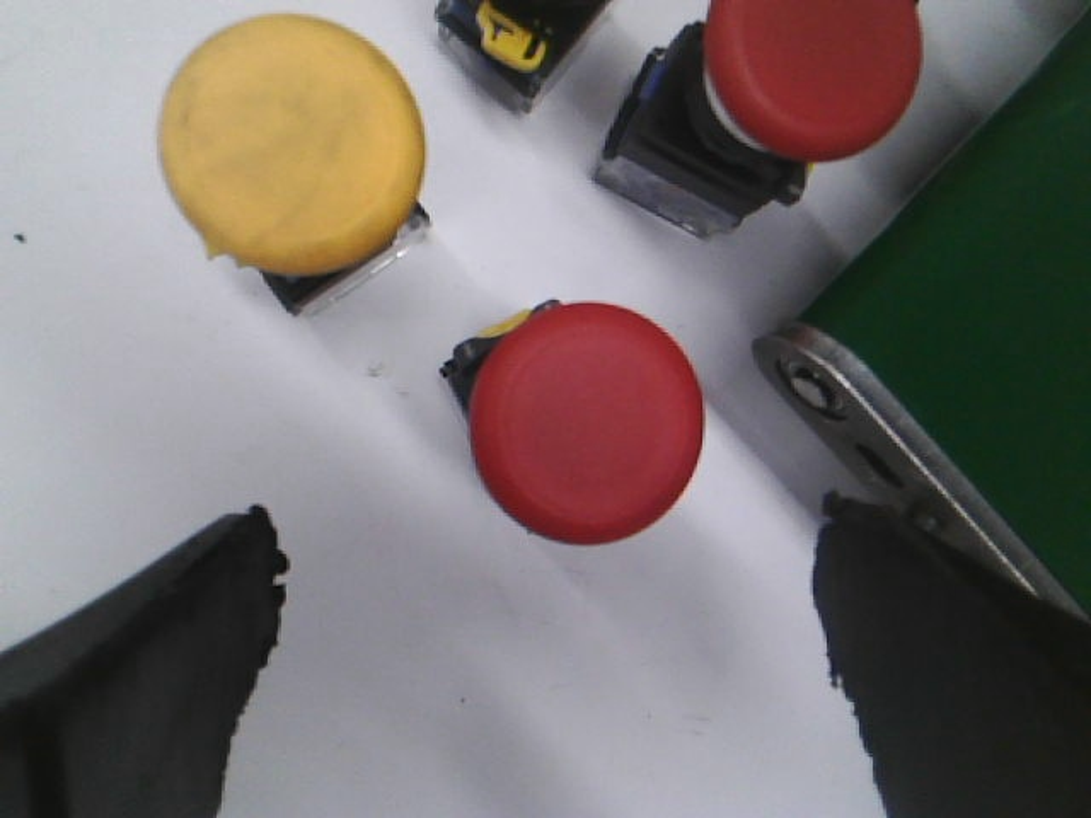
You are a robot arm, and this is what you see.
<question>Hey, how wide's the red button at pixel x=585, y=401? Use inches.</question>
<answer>1.5 inches</answer>
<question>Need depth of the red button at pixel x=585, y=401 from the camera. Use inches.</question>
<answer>5.2 inches</answer>
